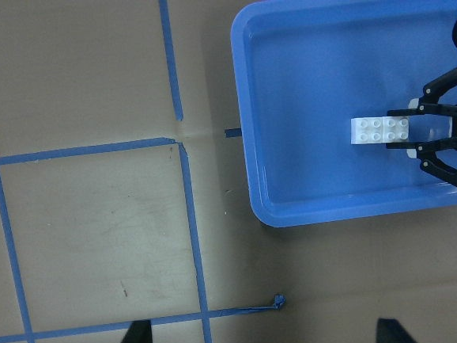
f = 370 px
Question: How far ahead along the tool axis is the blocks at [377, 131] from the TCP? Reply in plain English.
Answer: Approximately 30.6 cm.

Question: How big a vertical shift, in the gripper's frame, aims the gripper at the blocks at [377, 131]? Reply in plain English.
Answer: Nudge it 9.8 cm up.

